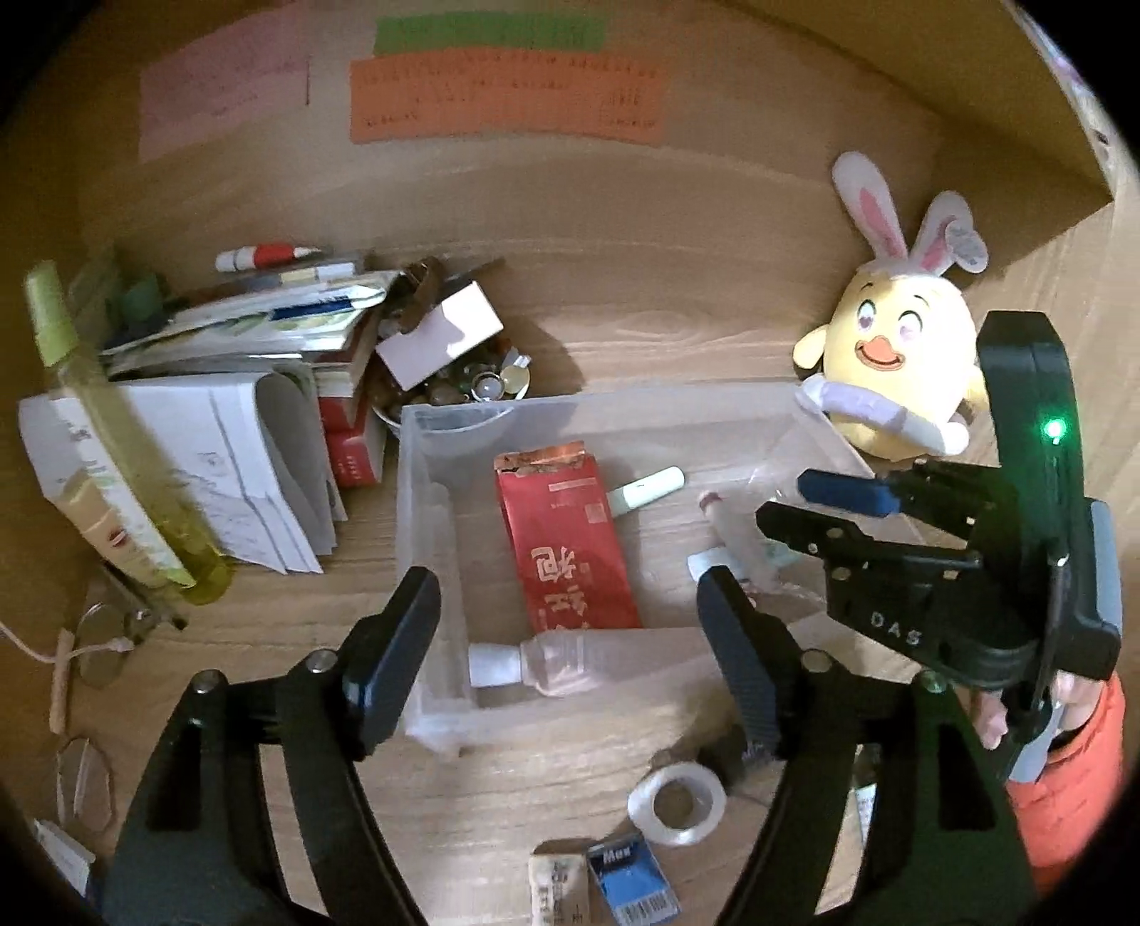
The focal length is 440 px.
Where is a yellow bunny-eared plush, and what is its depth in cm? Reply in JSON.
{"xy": [900, 333], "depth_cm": 26.9}
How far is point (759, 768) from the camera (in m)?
0.15
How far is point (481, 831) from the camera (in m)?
0.14
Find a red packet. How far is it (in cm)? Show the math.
Location: (552, 493)
Edge pixels: (515, 555), (613, 529)
Apparent size = sqrt((613 - 515)^2 + (555 - 529)^2) = 101 px
True size ≈ 5.3 cm
Distance from the camera = focal length * true size / apparent size = 440 * 5.3 / 101 = 23.1 cm
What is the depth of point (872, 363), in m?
0.29
